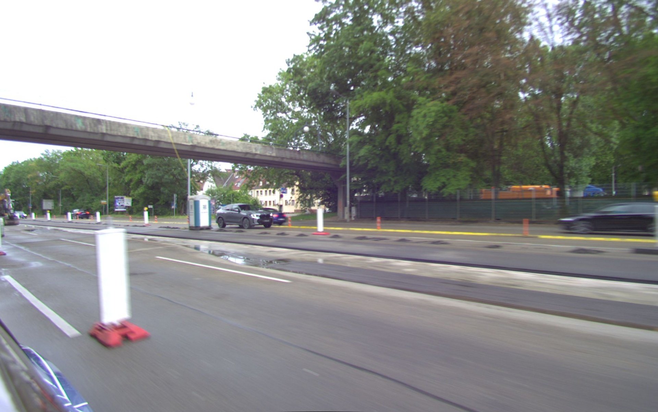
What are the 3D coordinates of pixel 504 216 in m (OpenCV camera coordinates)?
(12.66, 0.78, 23.92)

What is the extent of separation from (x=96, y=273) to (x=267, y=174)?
40.5 meters

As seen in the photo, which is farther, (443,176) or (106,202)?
(106,202)

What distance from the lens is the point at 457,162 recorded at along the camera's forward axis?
87.9ft

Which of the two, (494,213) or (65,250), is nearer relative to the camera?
(65,250)

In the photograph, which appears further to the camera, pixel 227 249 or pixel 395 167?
pixel 395 167

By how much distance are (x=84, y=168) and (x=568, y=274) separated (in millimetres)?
87002

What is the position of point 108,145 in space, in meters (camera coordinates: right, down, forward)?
(-11.36, -3.02, 18.05)

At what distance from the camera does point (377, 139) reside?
26.8m

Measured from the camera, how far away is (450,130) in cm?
2196

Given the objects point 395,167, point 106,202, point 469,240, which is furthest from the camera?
point 106,202

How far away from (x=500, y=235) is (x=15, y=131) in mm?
21084

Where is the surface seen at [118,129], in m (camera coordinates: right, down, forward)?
(-10.28, -3.68, 17.14)

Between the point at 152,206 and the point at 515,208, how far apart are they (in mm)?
59543

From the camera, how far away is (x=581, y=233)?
50.8 ft

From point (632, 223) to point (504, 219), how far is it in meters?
9.40

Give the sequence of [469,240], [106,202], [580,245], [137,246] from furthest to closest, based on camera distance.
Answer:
[106,202] > [137,246] > [469,240] > [580,245]

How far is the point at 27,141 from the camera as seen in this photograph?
16648 mm

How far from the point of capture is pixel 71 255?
11.6 m

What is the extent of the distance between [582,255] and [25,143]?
2338cm

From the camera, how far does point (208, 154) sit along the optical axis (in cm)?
2147

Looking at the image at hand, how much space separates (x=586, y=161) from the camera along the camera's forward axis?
145ft

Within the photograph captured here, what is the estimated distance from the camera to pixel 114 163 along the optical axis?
6280 cm
